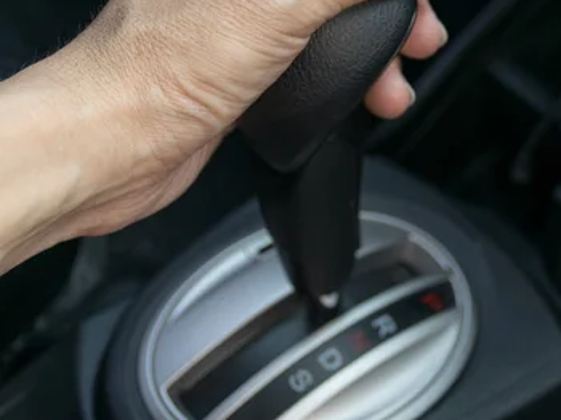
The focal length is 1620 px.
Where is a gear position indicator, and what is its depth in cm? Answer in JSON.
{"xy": [332, 361], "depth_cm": 60.0}
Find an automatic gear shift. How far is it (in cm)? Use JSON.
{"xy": [321, 140], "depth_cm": 52.5}
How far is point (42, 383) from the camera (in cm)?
62.7
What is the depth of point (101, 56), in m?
0.498
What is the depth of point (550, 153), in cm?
76.1
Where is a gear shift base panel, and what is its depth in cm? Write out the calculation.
Location: (298, 363)
Edges: (145, 398), (472, 302)
Size in pixels = √((472 - 145)² + (398 - 302)²) = 341 px
Real size ≈ 12.8 cm
Depth = focal length · real size / size in pixels = 1620 · 12.8 / 341 = 60.8 cm
